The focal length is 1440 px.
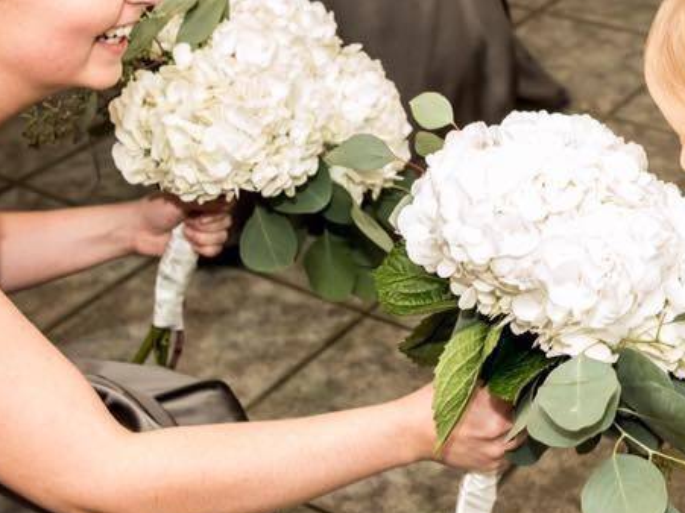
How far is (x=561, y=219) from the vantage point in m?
1.14

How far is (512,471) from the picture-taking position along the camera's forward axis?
2135 millimetres

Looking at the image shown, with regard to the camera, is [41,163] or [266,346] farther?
[41,163]

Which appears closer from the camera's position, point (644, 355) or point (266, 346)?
point (644, 355)

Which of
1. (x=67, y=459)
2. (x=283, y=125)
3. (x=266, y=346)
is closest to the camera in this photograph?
(x=67, y=459)

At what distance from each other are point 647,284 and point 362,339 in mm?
1324

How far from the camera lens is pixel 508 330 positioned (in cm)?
126

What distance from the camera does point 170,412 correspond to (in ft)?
5.57

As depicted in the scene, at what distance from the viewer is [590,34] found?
3412mm

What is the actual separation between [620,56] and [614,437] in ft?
5.97

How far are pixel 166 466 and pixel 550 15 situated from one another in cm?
243

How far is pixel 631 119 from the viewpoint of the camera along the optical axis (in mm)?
3011

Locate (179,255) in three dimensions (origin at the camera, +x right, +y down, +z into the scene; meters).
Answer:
(-0.20, 0.00, 1.84)

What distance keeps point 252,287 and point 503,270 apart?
150cm

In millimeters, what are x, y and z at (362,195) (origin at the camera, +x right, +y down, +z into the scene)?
(23, -70, 1650)

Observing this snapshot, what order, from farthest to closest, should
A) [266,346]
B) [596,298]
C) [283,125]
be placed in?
1. [266,346]
2. [283,125]
3. [596,298]

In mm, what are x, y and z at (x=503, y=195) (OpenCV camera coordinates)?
(128, -49, 1137)

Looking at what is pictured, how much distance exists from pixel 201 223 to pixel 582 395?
709mm

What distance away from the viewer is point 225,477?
1331 mm

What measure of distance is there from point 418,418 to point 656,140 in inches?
68.5

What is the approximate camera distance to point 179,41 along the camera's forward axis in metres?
1.61

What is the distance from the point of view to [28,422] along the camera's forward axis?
130cm

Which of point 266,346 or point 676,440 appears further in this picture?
point 266,346
